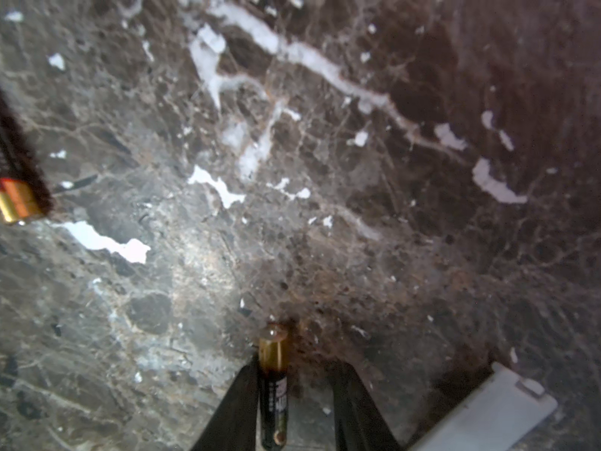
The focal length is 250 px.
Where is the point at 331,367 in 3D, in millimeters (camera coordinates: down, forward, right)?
(51, 95, 12)

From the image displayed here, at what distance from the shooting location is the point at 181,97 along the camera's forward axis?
82 millimetres

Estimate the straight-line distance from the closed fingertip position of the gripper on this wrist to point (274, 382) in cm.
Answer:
0.9

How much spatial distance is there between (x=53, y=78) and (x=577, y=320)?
0.196m

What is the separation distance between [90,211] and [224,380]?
7.6 centimetres

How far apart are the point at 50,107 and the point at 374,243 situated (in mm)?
116

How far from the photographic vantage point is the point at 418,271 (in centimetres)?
9.0

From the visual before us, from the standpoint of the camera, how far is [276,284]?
0.091 meters

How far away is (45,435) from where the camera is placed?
10.0cm

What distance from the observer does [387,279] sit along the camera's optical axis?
0.296 feet

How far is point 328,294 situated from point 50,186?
10.3cm

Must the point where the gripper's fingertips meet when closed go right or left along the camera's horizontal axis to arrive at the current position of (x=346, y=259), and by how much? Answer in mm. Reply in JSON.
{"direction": "right", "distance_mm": 19}

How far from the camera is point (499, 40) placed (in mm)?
80

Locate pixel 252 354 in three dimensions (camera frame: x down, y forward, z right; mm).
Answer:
(46, 95, -18)

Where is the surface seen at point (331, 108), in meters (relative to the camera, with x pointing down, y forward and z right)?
(-0.035, 0.082, 0.010)

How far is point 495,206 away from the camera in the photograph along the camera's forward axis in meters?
0.087

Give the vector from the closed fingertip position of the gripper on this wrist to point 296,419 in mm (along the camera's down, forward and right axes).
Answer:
(19, 6, 1)

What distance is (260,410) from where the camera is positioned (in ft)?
0.304

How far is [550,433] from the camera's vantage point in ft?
0.327

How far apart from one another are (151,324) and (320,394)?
69mm

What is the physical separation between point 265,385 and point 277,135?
81 mm

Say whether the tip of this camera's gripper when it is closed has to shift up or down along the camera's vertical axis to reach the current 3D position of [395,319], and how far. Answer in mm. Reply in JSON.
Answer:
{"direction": "up", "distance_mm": 21}
